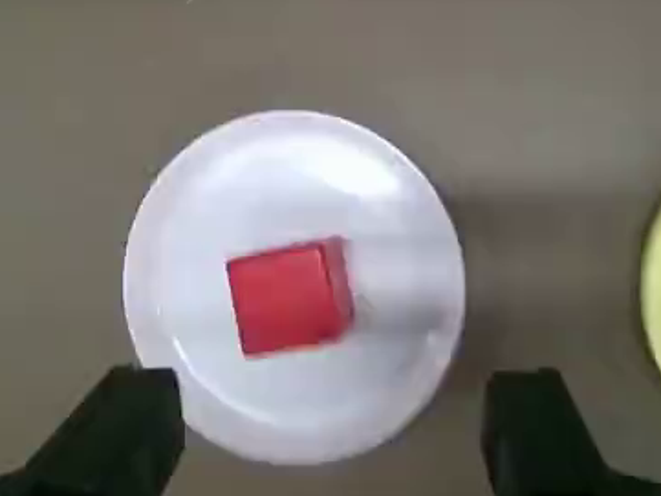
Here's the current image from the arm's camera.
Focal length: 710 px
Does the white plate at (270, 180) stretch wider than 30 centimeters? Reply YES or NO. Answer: NO
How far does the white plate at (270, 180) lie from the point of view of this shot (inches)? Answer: 15.3 inches
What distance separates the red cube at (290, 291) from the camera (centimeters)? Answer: 33.7 centimeters
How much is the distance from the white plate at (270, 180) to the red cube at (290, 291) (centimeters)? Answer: 7.5 centimeters
